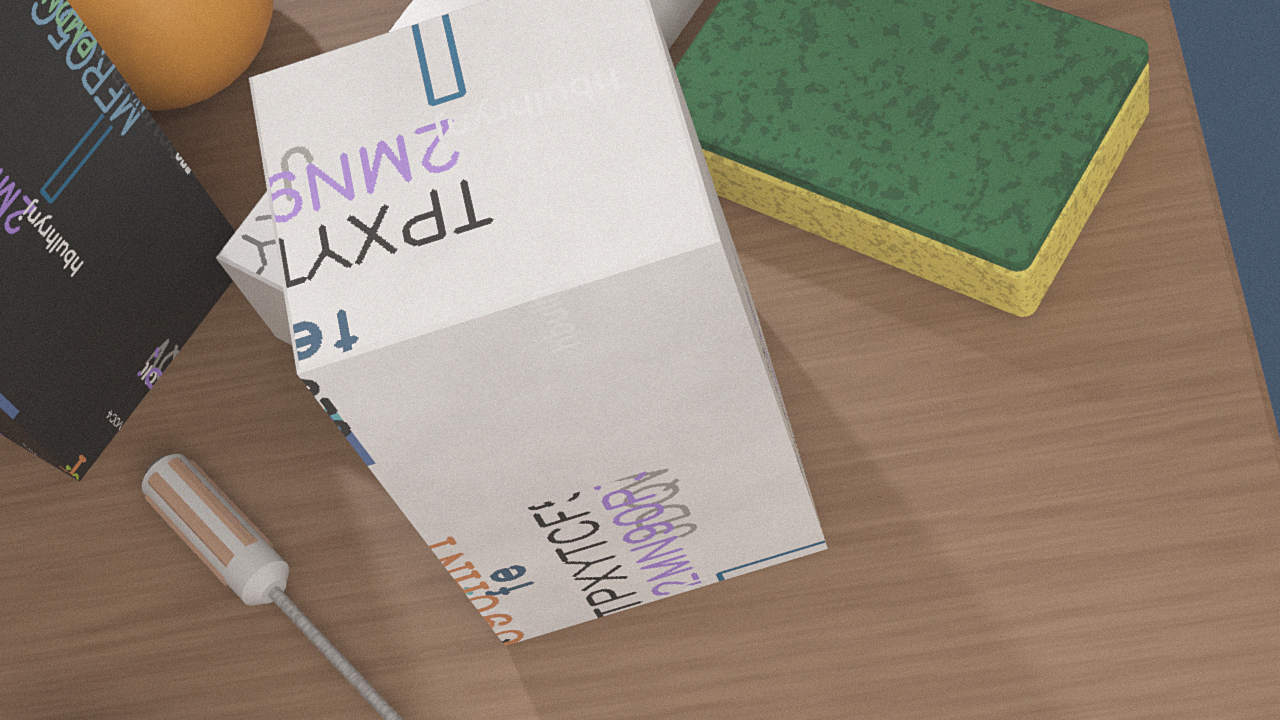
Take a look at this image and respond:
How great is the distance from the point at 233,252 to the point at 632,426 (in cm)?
13.2

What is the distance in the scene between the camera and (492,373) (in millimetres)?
363

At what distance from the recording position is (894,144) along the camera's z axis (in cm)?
46.9

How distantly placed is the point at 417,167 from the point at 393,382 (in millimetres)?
38

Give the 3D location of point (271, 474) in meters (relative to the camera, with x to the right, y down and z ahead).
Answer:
(-0.087, 0.027, 0.495)

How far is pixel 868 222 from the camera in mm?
471

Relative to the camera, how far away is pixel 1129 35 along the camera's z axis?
0.469 m

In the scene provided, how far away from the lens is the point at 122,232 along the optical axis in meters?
0.480

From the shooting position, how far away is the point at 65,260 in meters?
0.468

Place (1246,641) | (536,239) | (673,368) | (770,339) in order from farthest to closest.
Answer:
(770,339) > (1246,641) > (673,368) > (536,239)

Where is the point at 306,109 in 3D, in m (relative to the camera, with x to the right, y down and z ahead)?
(-0.059, -0.045, 0.374)

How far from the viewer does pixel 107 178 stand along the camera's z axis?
0.469 meters

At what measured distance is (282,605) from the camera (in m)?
0.468

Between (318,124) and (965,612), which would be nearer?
(318,124)

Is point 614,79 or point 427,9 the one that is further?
point 427,9

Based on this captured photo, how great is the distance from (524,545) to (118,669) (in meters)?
0.117

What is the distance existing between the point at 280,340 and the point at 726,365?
0.555 feet
